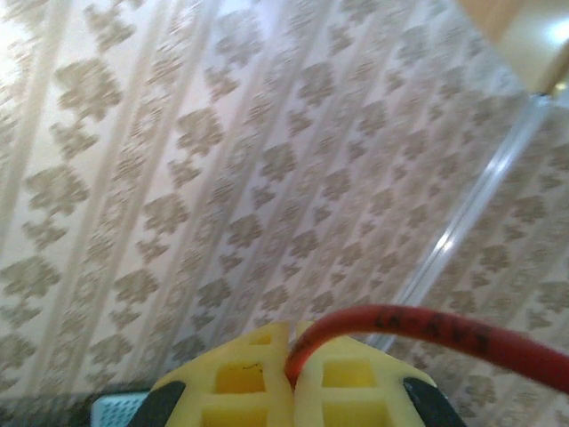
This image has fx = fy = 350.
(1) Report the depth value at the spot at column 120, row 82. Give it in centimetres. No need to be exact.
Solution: Roughly 41 cm.
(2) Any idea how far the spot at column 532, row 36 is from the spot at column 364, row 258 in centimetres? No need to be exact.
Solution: Straight line: 171 cm.
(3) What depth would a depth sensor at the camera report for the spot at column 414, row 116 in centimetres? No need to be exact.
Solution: Roughly 67 cm.
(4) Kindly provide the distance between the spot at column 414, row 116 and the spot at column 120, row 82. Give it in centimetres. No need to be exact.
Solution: It comes to 51 cm.
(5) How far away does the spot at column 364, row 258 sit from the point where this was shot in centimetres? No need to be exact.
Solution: The camera is 80 cm from the spot at column 364, row 258.
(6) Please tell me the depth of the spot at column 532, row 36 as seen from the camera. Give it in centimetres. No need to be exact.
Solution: The depth is 172 cm.
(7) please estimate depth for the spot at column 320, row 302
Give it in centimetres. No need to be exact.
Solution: Roughly 80 cm.
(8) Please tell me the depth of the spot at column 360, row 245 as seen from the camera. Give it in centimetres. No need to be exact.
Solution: Its depth is about 77 cm.
